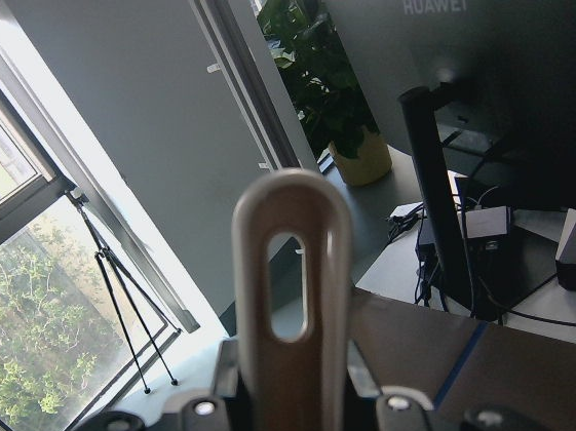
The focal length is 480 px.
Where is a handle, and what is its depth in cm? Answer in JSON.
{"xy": [294, 379], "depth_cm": 13.1}
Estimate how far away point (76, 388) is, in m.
2.070
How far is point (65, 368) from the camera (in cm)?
201.9
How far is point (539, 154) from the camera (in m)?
0.561
